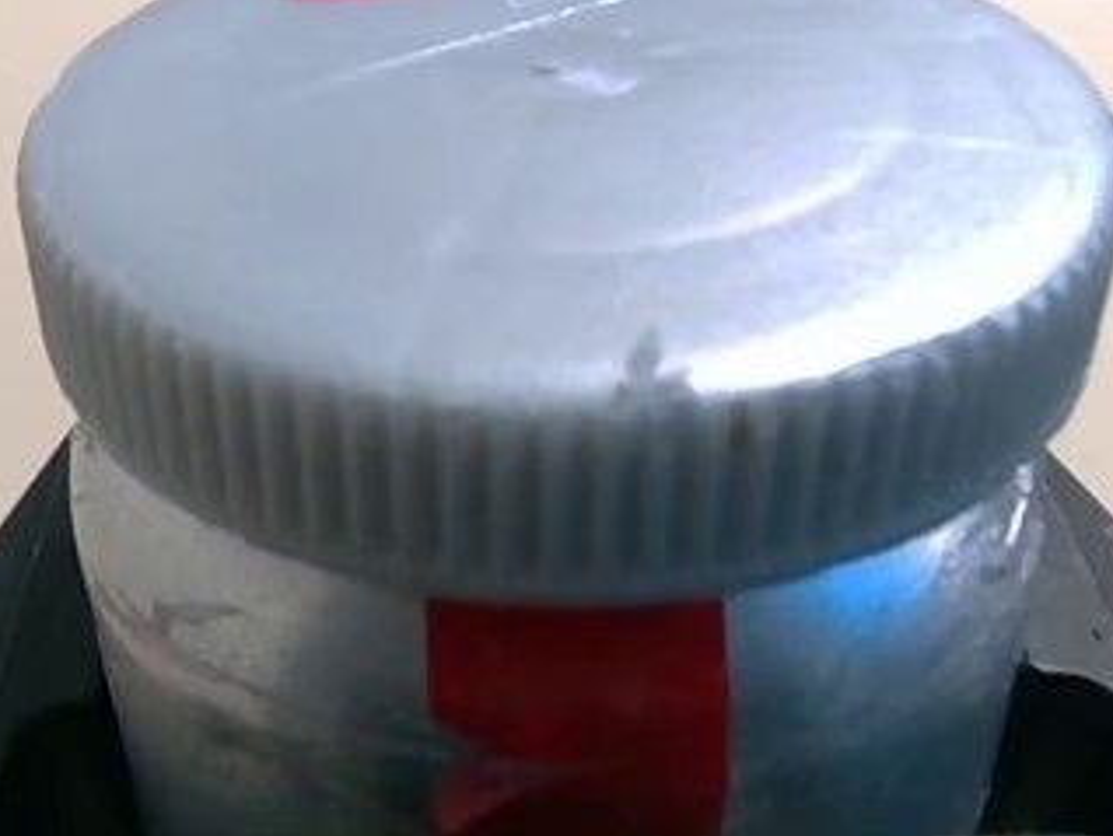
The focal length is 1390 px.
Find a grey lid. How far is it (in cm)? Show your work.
Pixel: (649, 271)
Edge pixels: (33, 260), (1111, 260)
Apparent span = 1111 − 33 = 1078 px
Real span ≈ 5.4 cm
Distance = focal length × real span ÷ apparent span = 1390 × 5.4 ÷ 1078 = 7.0 cm
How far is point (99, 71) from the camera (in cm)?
8.4
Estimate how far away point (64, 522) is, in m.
0.092
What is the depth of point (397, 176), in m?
0.073
